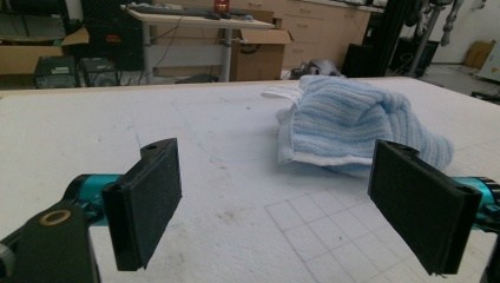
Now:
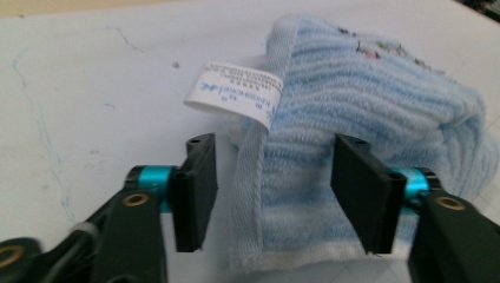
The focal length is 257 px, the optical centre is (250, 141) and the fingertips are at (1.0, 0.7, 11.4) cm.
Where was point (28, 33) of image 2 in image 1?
[176, 94]
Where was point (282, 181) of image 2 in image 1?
[302, 123]
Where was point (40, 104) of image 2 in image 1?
[184, 115]
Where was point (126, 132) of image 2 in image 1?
[224, 127]
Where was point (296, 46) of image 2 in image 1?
[311, 82]
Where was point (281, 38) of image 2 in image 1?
[304, 81]
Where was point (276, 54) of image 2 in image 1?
[301, 84]
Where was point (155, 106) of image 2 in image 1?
[237, 121]
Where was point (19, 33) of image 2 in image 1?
[171, 93]
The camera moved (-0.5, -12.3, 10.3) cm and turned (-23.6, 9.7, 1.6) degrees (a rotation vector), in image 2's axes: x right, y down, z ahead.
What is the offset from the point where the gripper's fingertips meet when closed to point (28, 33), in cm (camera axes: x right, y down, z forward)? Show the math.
Same point in image 1: (176, 94)
Lens distortion: small
Corrected for the turn = (176, 94) rotated by (23.6, -9.7, -1.6) degrees = (102, -38)
Disparity in x = 102 - 28 = 74 px
Pixels from centre = 102 - 250 = -148 px
Depth = (focal length * move right - pixels from centre * move ahead) / disparity = (257 * (-0.5) - (-148) * 10.3) / 74 = (-128.5 - (-1524.4)) / 74 = 1395.9 / 74 = 18.9 cm
Right of the camera ≈ -16.5 cm
Down from the camera ≈ -8.0 cm
From the fingertips = (right, down, depth) - fingertips = (-16.5, -8.0, 18.9) - (1.0, 0.7, 11.4) = (-17.5, -8.7, 7.5) cm
Between the fingers? no
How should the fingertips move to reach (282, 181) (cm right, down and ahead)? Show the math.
Same point in image 1: (302, 123)
Lens distortion: small
Corrected for the turn = (302, 123) rotated by (23.6, -9.7, -1.6) degrees = (259, 7)
Disparity in y = 7 - 181 = -174 px
Pixels from centre = 7 - 141 = -134 px
Depth = (focal length * move down - pixels from centre * move ahead) / disparity = (257 * (-12.3) - (-134) * 10.3) / (-174) = (-3161.1 - (-1380.2)) / (-174) = -1780.9 / (-174) = 10.2 cm
Right of the camera = (x - centre x) * depth / focal length = (282 - 250) * 10.2 / 257 = 1.3 cm
Down from the camera = (y - centre y) * depth / focal length = (181 - 141) * 10.2 / 257 = 1.6 cm
From the fingertips = (right, down, depth) - fingertips = (1.3, 1.6, 10.2) - (1.0, 0.7, 11.4) = (0.3, 0.9, -1.2) cm
Between the fingers? yes
